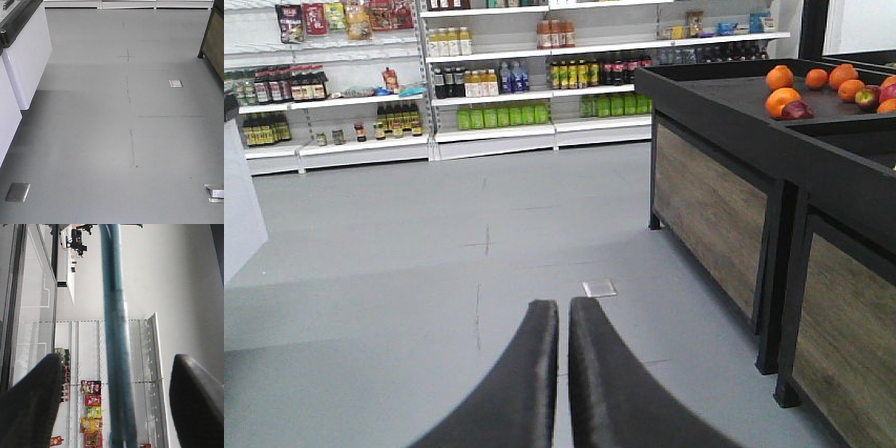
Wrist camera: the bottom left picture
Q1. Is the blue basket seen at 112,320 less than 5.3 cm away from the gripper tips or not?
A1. Yes

